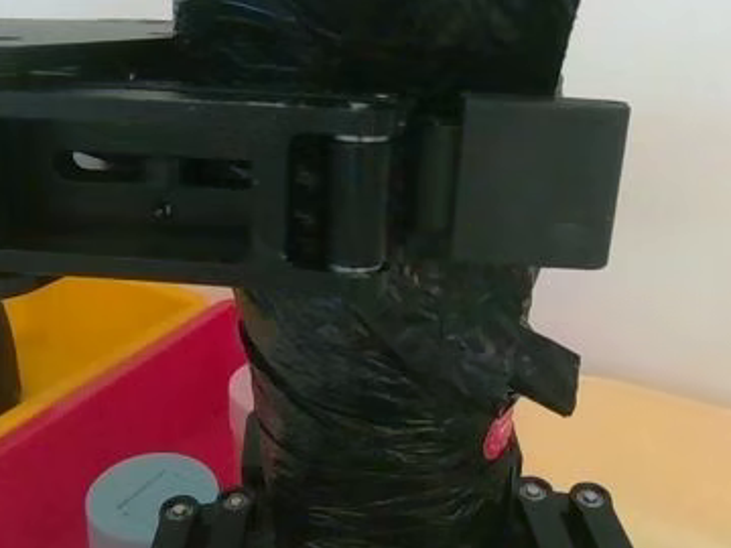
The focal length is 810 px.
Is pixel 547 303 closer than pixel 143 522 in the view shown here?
No

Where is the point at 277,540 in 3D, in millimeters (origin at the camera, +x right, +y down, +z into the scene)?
(-16, 47, 143)

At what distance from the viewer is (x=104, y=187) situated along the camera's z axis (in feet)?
0.283

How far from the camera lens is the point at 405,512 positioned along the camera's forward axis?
0.421 ft

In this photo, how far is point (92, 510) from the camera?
11.59 inches

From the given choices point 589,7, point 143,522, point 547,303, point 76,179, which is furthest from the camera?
point 547,303

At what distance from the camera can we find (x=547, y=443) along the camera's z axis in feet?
1.394

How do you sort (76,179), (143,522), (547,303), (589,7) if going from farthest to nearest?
(547,303) → (589,7) → (143,522) → (76,179)

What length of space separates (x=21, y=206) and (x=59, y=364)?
0.473 m

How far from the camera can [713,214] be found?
38.8 cm

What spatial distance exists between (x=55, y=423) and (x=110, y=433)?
0.040m

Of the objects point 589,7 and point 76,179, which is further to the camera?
point 589,7

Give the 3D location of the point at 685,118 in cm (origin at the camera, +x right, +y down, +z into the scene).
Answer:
(15.0, -7.3, 37.9)

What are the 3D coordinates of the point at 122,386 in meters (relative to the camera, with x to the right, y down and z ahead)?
(-0.123, 0.057, 0.403)

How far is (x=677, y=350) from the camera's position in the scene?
419 millimetres

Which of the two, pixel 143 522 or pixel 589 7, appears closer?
pixel 143 522

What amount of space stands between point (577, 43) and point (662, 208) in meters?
0.091

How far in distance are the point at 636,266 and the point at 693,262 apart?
0.027 metres

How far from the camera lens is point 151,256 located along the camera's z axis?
8.5 cm

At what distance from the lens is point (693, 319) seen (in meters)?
0.410

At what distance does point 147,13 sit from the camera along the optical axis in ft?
1.619

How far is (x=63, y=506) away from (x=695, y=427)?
1.013ft

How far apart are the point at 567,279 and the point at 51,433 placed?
27.0cm
